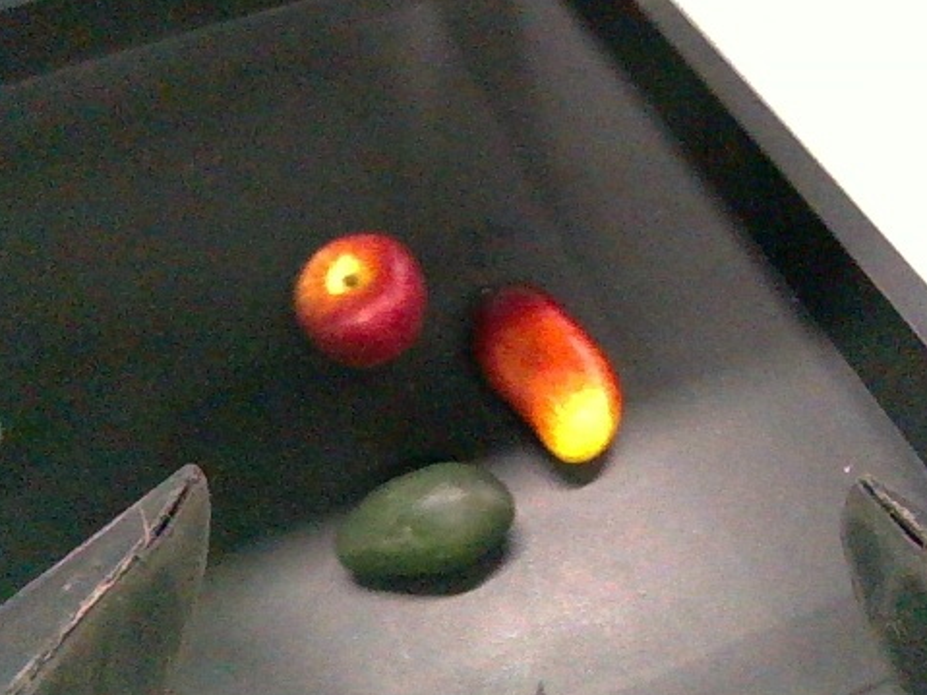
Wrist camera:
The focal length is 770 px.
If a cover slid in from the right edge of the image, would the apple be hidden before or after the elongated red-and-yellow fruit at (548, 372)? after
If the apple slides left in the image, does the sideways gap between it and the elongated red-and-yellow fruit at (548, 372) get smaller? no
